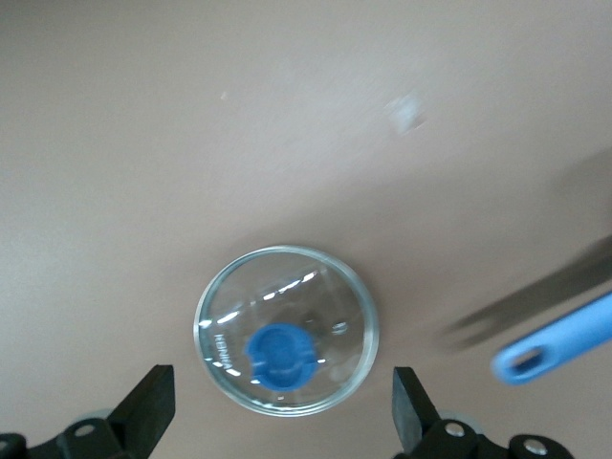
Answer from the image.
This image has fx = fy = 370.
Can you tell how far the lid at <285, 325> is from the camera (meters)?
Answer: 0.302 m
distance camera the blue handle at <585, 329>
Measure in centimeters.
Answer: 24.6 cm
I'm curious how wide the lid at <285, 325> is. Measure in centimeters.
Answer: 17.2 cm
